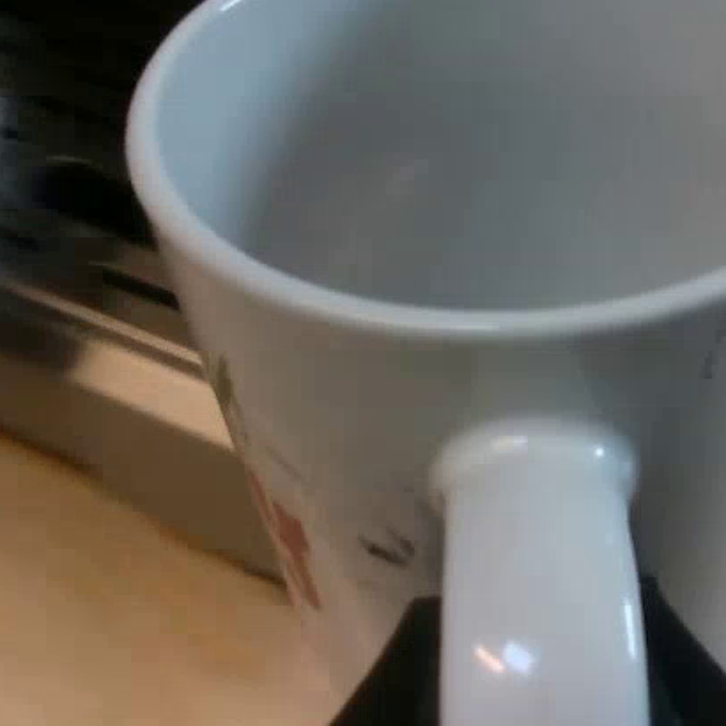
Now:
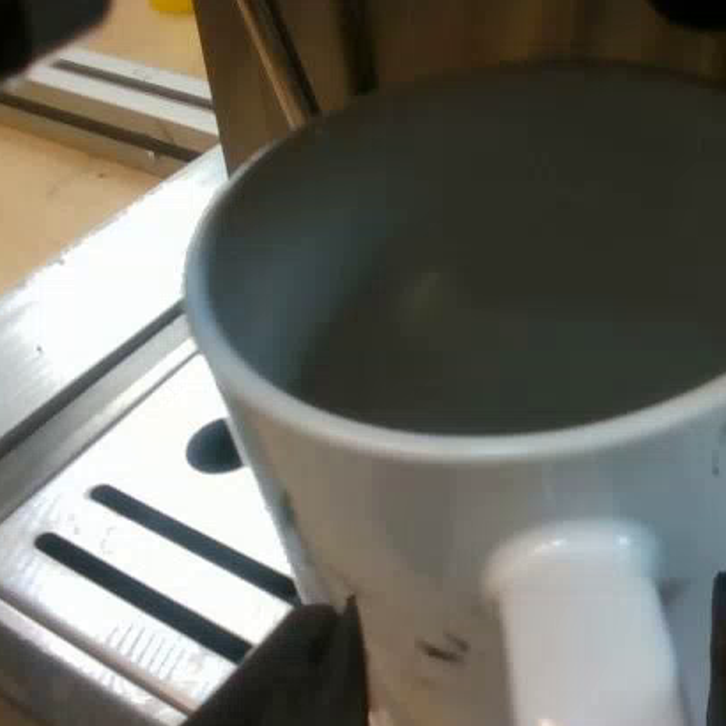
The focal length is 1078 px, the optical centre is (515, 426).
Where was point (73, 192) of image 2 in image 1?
out of view
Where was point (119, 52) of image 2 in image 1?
out of view
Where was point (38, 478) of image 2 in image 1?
out of view
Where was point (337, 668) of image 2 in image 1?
on the gripper
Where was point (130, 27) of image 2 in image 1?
out of view
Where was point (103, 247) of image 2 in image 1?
out of view
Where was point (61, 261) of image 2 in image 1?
out of view
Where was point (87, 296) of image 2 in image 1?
out of view
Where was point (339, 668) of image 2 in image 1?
on the gripper
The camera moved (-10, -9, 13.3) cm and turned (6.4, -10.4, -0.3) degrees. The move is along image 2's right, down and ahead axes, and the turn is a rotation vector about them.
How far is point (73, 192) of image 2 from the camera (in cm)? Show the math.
Same point in image 1: out of view, so can't triangulate
Depth by eye ≈ 45.4 cm
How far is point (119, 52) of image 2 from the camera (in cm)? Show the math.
Same point in image 1: out of view, so can't triangulate
Depth by eye ≈ 53.8 cm
